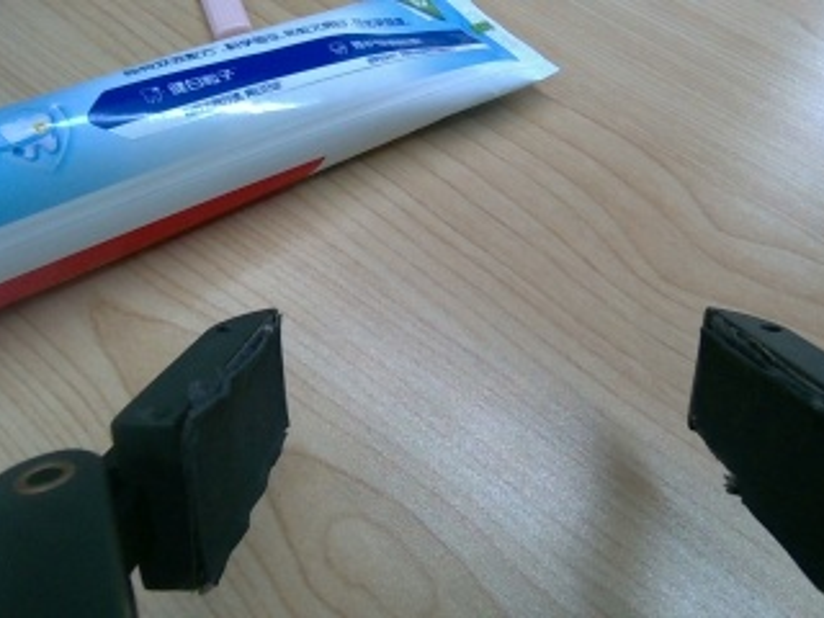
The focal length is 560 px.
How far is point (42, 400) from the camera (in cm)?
12.1
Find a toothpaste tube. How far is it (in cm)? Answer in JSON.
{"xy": [52, 184], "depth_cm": 11.5}
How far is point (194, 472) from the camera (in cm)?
6.2
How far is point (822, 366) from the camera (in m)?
0.07
